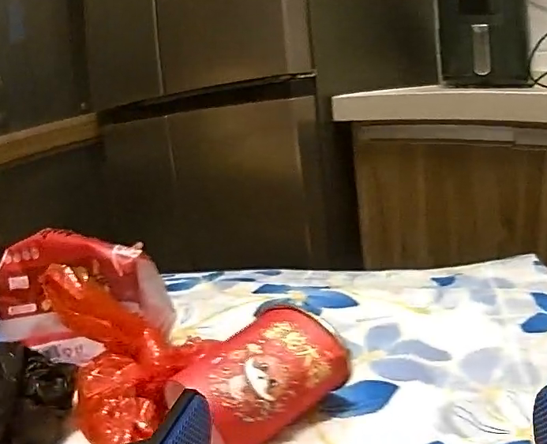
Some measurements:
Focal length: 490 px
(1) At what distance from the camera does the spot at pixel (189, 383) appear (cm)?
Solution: 22.4 centimeters
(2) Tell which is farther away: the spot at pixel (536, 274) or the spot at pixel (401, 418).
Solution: The spot at pixel (536, 274)
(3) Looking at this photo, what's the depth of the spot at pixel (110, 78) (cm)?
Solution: 118.6 centimeters
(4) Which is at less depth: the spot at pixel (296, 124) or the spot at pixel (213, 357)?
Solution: The spot at pixel (213, 357)
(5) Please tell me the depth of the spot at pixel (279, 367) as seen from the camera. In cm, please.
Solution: 23.5 centimeters
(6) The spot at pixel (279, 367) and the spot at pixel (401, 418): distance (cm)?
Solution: 7.6 centimeters
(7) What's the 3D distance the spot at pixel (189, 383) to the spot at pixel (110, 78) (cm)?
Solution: 113.7 centimeters
